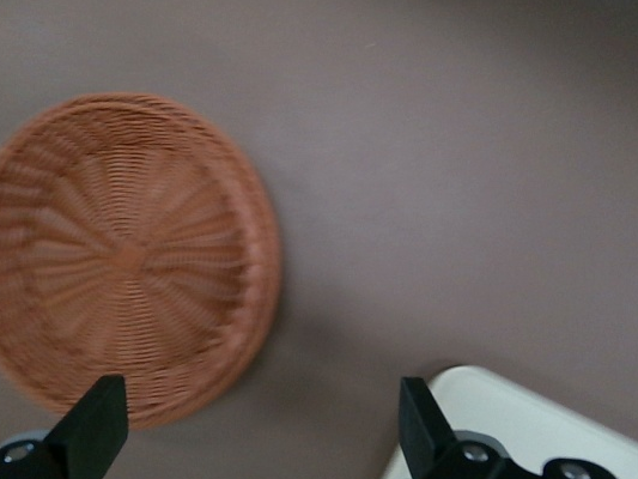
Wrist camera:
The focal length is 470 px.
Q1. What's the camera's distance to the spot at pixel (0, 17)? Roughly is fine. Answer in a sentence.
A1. The depth of the spot at pixel (0, 17) is 45 centimeters.

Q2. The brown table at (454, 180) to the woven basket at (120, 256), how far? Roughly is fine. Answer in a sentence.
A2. The distance of the brown table at (454, 180) from the woven basket at (120, 256) is about 32 centimeters.

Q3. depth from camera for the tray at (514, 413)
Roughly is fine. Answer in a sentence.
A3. Along the camera's viewing axis, the tray at (514, 413) is 42 centimeters out.

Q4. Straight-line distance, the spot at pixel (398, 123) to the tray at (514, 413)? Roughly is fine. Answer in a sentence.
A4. The distance from the spot at pixel (398, 123) to the tray at (514, 413) is 28 centimeters.

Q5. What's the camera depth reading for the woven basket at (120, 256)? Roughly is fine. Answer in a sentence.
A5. The woven basket at (120, 256) has a depth from the camera of 44 centimeters.

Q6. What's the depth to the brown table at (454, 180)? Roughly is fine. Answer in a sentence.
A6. Seen from the camera, the brown table at (454, 180) lies at a depth of 42 centimeters.

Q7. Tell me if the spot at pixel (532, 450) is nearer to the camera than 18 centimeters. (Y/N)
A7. N

